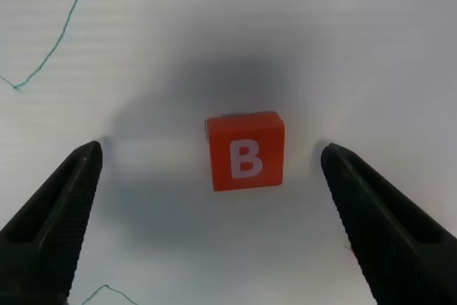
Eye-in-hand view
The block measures 29 millimetres across.
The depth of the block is 114 millimetres.
